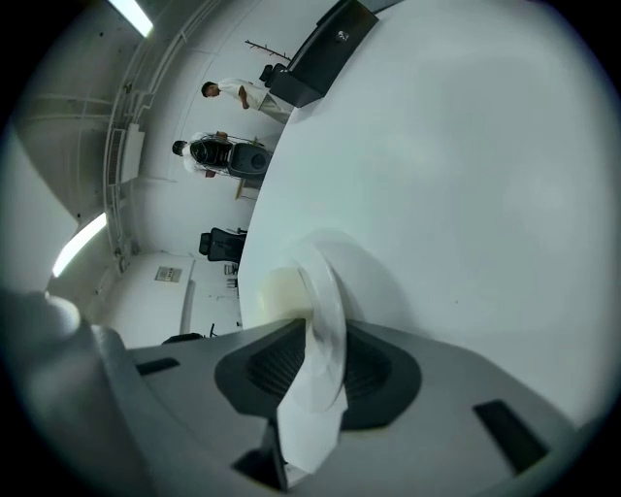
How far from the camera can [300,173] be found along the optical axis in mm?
186

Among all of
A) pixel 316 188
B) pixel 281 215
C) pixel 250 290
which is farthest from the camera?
pixel 250 290

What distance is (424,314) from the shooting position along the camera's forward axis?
0.191 feet

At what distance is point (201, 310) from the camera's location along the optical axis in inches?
83.48

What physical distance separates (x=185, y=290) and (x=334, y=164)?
3.298 meters

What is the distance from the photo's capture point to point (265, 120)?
2.128 meters

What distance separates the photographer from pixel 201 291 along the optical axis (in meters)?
2.355

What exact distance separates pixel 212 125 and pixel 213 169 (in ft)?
5.117

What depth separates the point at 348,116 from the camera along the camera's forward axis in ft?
0.395

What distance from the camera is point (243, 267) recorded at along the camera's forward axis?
0.433 metres

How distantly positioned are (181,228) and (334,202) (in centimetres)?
357.7

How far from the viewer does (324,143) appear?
0.149 metres

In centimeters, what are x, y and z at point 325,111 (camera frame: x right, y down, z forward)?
(1.5, -18.6, 15.9)

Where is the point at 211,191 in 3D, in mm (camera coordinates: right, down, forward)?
(-1980, -1051, 2375)

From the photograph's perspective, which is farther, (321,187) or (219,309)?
(219,309)

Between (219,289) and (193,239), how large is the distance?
1.235 metres

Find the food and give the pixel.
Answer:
[274,288]
